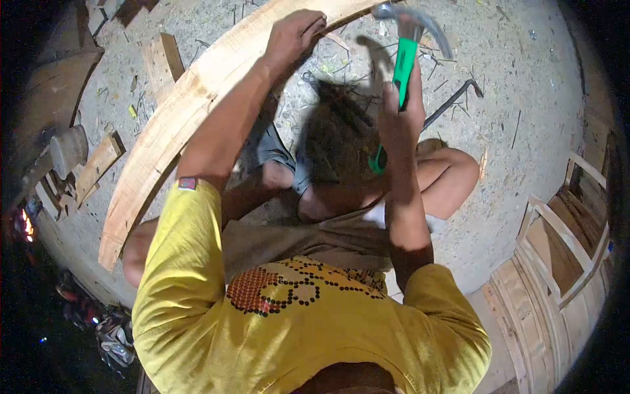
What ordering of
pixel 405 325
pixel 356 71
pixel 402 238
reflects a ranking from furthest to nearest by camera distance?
1. pixel 356 71
2. pixel 402 238
3. pixel 405 325

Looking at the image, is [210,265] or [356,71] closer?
[210,265]

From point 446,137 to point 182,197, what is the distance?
713 millimetres

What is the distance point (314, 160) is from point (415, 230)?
0.28 m

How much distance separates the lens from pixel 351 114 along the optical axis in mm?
502

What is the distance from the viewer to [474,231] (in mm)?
796

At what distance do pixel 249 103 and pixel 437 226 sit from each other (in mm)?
841

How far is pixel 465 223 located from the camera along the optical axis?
0.75 meters

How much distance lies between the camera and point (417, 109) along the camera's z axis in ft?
0.81

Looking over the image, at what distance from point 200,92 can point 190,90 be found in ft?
0.09

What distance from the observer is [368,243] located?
17.13 inches

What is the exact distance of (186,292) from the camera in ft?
0.51

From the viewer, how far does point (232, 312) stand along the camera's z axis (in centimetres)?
17.4

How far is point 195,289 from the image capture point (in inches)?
6.40

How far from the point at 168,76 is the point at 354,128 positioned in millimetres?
522

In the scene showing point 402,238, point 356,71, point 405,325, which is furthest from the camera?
point 356,71

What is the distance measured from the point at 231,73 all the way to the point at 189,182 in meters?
0.28

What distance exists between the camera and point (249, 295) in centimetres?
21.7

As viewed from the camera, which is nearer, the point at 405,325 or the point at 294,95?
the point at 405,325

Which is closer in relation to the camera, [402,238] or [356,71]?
[402,238]

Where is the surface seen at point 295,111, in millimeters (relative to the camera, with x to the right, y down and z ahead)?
(-51, -215, 497)

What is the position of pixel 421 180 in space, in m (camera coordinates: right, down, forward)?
(0.239, -0.031, 0.405)

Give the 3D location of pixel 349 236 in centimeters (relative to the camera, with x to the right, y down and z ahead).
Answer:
(7.8, 9.5, 44.2)
